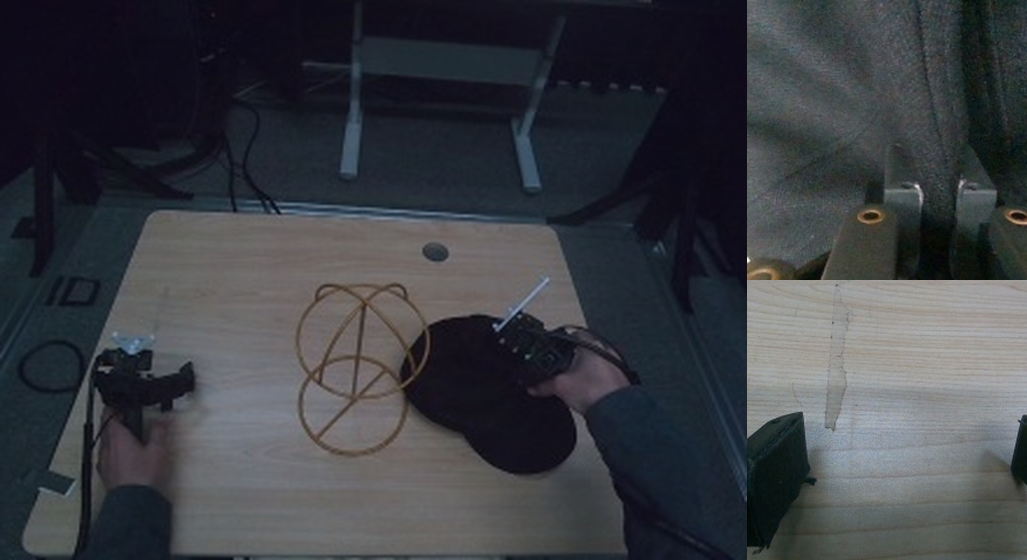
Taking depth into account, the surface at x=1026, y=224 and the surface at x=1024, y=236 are 0.4 cm apart.
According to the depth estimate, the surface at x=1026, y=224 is 7.0 cm from the camera.
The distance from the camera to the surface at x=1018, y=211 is 7.4 cm.
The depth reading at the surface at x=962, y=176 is 8.4 cm.
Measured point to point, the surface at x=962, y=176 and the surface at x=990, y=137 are 6.1 cm apart.
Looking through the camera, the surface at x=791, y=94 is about 16.1 cm away.
